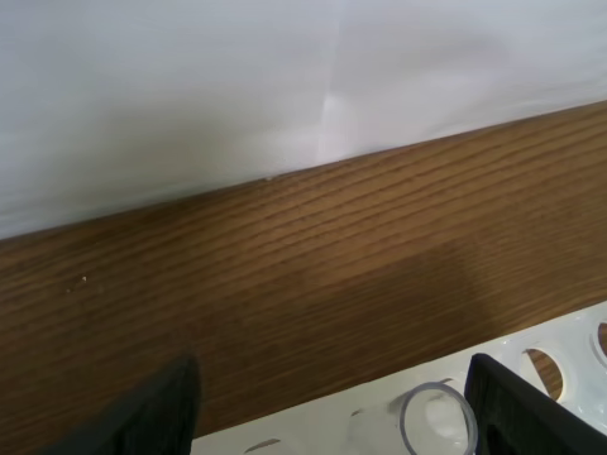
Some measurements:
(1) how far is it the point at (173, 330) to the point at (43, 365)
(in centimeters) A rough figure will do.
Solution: 6 centimetres
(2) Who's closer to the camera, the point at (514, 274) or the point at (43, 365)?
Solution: the point at (43, 365)
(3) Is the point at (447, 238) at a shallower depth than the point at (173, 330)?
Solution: no
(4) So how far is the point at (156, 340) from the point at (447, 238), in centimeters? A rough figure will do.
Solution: 18 centimetres
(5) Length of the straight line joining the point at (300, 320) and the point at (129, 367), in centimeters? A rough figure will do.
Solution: 9 centimetres
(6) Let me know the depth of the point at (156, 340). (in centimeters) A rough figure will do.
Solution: 22 centimetres
